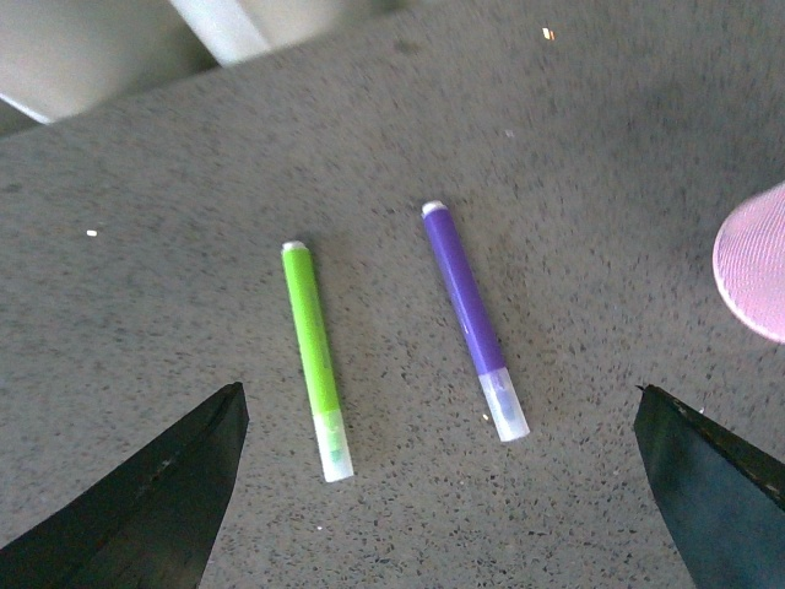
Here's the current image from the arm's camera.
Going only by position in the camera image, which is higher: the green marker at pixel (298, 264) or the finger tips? In the camera image, the green marker at pixel (298, 264) appears higher than the finger tips.
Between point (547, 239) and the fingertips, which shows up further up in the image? In the image, point (547, 239) appears further up.
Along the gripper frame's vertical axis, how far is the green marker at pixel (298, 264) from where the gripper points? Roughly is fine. The gripper's vertical error to the green marker at pixel (298, 264), expressed in its own frame, is 0.05 meters down.
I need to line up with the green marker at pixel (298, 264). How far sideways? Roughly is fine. 0.06 meters left to line up with the green marker at pixel (298, 264).
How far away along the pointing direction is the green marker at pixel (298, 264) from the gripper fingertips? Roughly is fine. That'd be 0.17 meters.
